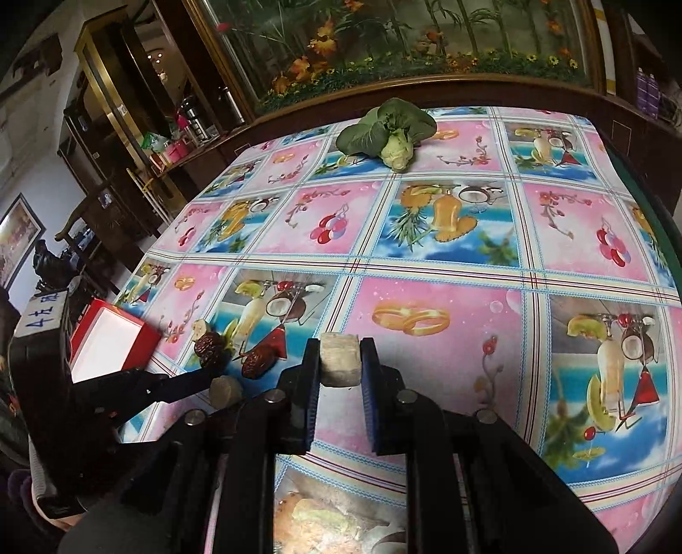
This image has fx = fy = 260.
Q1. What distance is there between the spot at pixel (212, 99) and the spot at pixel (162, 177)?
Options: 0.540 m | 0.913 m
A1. 0.913 m

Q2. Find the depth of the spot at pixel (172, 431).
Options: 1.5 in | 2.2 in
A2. 2.2 in

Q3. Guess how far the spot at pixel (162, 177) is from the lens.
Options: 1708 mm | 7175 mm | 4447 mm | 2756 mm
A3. 1708 mm

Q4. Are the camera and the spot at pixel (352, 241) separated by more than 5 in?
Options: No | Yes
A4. Yes

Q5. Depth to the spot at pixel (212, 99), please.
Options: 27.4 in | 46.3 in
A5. 46.3 in

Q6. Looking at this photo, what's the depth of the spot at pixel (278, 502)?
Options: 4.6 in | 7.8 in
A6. 4.6 in

